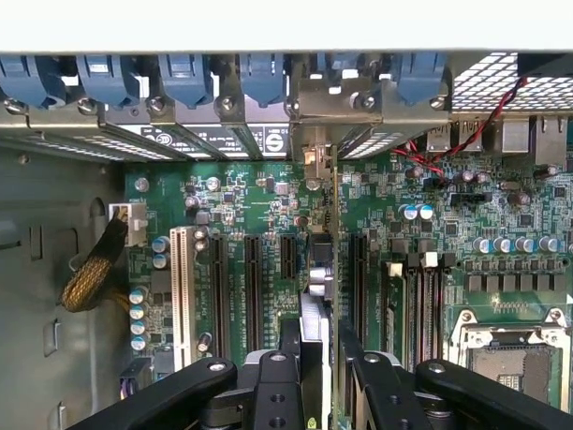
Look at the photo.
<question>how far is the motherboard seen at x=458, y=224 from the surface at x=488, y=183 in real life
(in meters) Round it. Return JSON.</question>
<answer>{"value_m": 0.03}</answer>
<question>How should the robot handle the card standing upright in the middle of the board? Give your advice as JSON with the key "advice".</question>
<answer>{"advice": "Grip it gently by its edges or bracket, avoid touching the components, and pull it straight out without twisting once any fastener or latch is released."}</answer>
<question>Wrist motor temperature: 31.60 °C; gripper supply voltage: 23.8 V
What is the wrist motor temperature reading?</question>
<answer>The wrist motor temperature is 31.60 °C.</answer>
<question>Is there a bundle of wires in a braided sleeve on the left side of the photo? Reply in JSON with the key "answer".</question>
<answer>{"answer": "yes"}</answer>
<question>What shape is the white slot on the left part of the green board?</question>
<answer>A long, narrow rectangle</answer>
